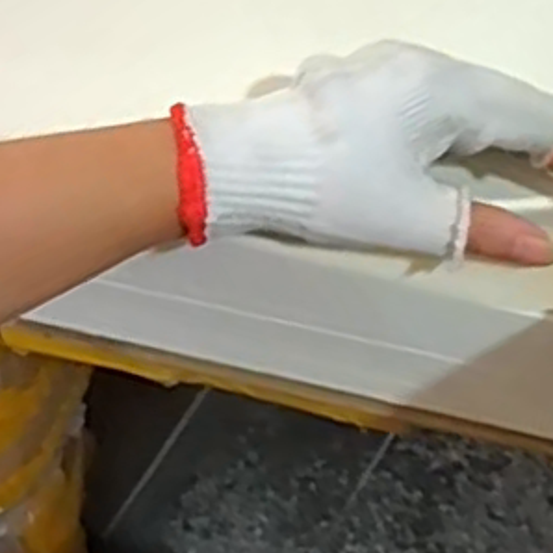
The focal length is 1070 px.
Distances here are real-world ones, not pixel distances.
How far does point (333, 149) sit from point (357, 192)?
17 mm

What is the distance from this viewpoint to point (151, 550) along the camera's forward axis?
125.6cm

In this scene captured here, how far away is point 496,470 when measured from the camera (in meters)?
1.33

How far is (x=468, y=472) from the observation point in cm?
132.2

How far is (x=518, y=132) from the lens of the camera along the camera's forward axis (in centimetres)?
37.8

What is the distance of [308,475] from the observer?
130.1 centimetres

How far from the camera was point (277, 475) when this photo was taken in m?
1.30

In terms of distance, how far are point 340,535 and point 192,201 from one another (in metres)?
0.95

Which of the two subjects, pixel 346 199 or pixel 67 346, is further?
pixel 67 346

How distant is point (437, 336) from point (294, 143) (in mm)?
114

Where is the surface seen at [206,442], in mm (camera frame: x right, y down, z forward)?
(-83, 196, 1300)

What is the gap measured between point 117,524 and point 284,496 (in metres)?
0.20

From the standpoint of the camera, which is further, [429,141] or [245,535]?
[245,535]

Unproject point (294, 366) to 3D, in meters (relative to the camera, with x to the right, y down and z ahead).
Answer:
(0.008, 0.040, 0.489)

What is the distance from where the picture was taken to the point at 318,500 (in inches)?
50.89

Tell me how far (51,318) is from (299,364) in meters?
0.11

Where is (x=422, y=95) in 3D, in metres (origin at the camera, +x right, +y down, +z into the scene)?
(0.051, -0.063, 0.372)

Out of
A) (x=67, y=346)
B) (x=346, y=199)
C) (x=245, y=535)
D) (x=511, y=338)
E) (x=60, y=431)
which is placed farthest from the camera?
(x=245, y=535)

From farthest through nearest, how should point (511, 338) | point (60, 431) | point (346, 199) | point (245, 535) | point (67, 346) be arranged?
point (245, 535) > point (60, 431) > point (67, 346) > point (511, 338) > point (346, 199)

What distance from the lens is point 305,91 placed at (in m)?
0.39

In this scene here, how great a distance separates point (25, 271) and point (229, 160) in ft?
0.27

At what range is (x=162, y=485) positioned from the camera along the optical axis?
1.28 metres
